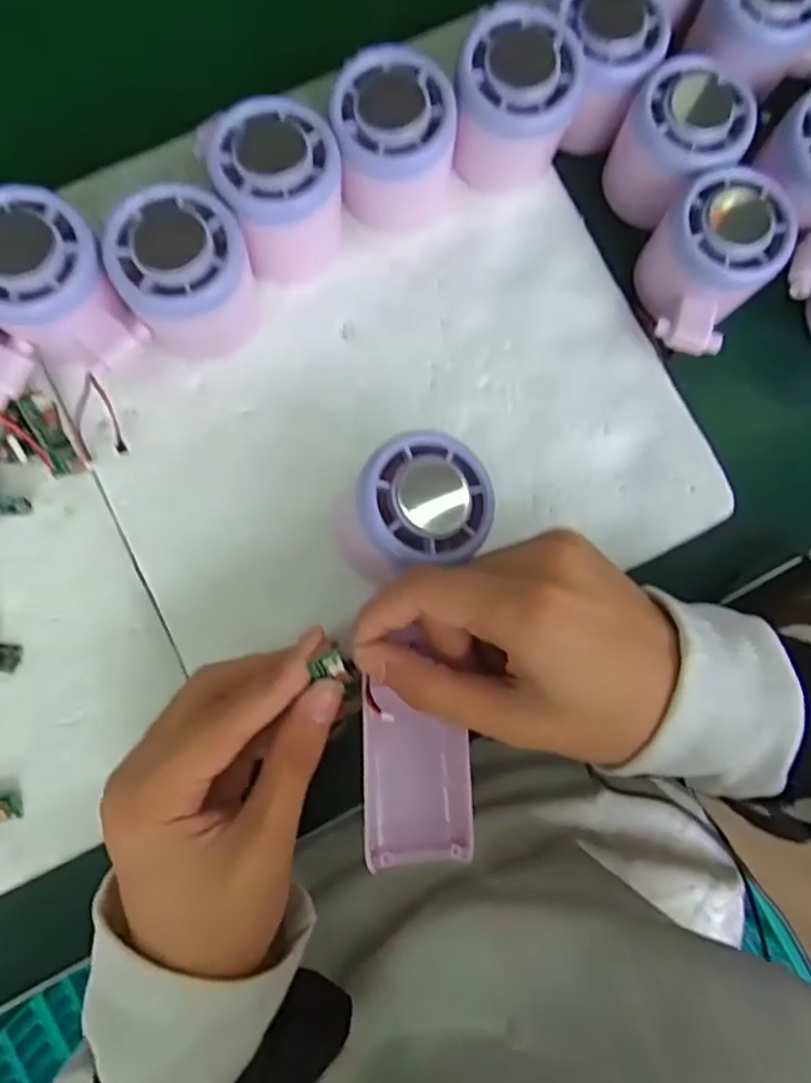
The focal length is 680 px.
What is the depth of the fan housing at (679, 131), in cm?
32.8
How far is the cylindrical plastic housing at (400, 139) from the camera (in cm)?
31.1
